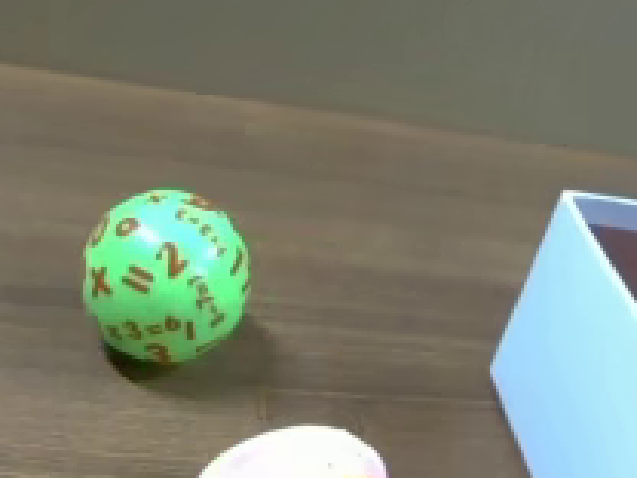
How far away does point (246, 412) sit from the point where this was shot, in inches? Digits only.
14.7
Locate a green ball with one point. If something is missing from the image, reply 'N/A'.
(169, 277)
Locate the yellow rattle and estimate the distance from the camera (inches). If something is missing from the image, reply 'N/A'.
N/A
